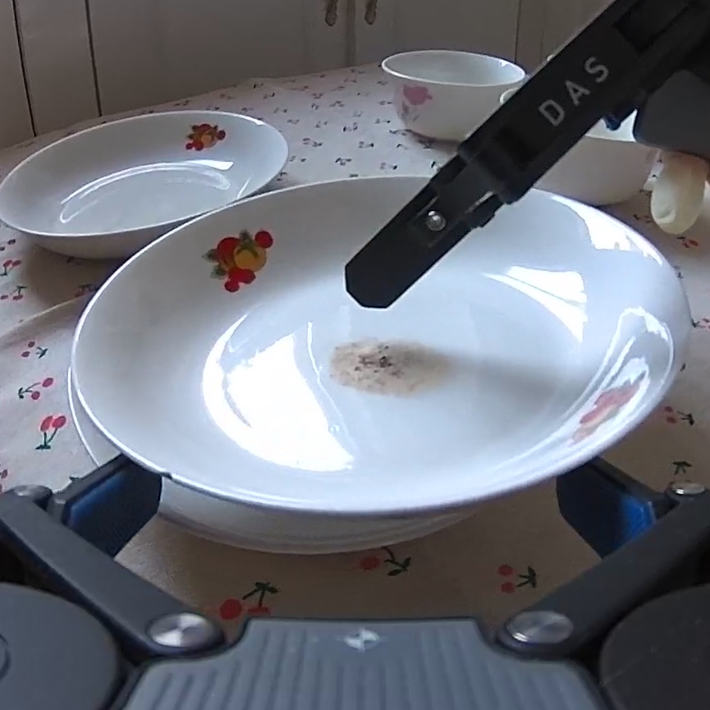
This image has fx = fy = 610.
1. Would turning the camera right reduce the error in centring the top plate at (224, 355)? Format: JSON
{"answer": "no"}
2. Swinging the camera to the right, is the white bowl at (101, 192) lost from view later or earlier than the middle of the current shot? Format: JSON
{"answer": "earlier"}
3. Which way should the camera turn, right or left, for the white bowl at (101, 192) to leave the frame before whatever is at the centre of the current view does? Format: JSON
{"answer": "right"}
